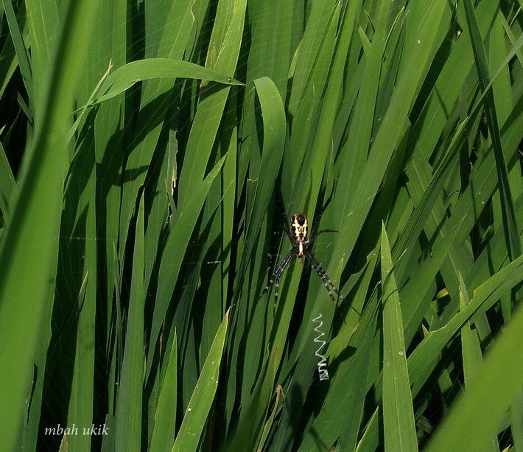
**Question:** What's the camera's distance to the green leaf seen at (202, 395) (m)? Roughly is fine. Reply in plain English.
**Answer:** Maybe 0.28 m.

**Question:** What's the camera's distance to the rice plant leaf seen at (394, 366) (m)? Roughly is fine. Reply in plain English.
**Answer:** Maybe 0.29 m.

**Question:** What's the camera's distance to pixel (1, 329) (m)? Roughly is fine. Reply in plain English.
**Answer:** Maybe 0.18 m.

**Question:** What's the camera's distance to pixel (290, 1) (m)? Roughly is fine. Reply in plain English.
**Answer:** Maybe 0.36 m.

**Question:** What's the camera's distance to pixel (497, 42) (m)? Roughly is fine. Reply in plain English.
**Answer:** Maybe 0.36 m.

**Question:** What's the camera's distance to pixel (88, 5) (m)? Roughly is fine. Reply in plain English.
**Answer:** Maybe 0.18 m.

